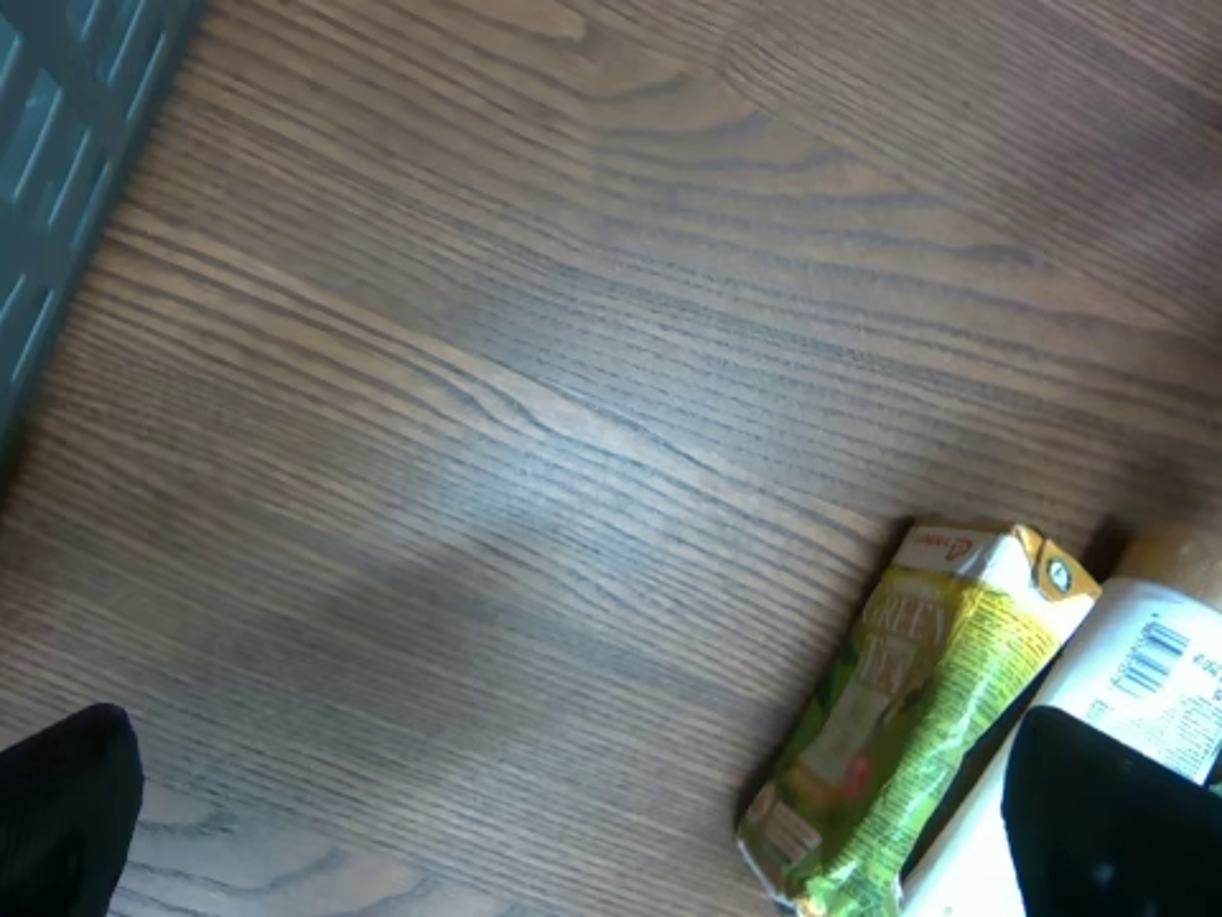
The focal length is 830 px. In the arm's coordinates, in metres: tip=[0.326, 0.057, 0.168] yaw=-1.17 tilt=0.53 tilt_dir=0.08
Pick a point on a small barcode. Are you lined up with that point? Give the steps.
Small barcode: pixel (1157, 650)
Going straight down, the gripper lands at: (454, 587)
Error right in the picture ≈ 0.226 m
Error up in the picture ≈ -0.019 m
Picture right, in the arm's axes = (cos(yaw), sin(yaw)) = (cos(-1.17), sin(-1.17)) = (0.390, -0.921)
Picture up, in the arm's axes = (-sin(yaw), cos(yaw)) = (0.921, 0.390)
Move = error right × picture right + error up × picture up = 0.226 × (0.390, -0.921) + (-0.019) × (0.921, 0.390) = (0.071, -0.216) m
Goal = tip + move = (0.326, 0.057) + (0.071, -0.216) = (0.397, -0.159) m
Length of the move = √(0.071² + (-0.216)²) = 0.227 m
Lined up (within 0.02 m)? 0.227 ≥ 0.02, so no
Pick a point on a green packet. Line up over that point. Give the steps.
Green packet: pixel (976, 610)
Going straight down, the gripper lands at: (454, 587)
Error right in the picture ≈ 0.149 m
Error up in the picture ≈ -0.002 m
Picture right, in the arm's axes = (cos(yaw), sin(yaw)) = (cos(-1.17), sin(-1.17)) = (0.390, -0.921)
Picture up, in the arm's axes = (-sin(yaw), cos(yaw)) = (0.921, 0.390)
Move = error right × picture right + error up × picture up = 0.149 × (0.390, -0.921) + (-0.002) × (0.921, 0.390) = (0.056, -0.138) m
Goal = tip + move = (0.326, 0.057) + (0.056, -0.138) = (0.382, -0.081) m
Length of the move = √(0.056² + (-0.138)²) = 0.149 m
Lined up already (within 0.02 m)? 0.149 ≥ 0.02, so no
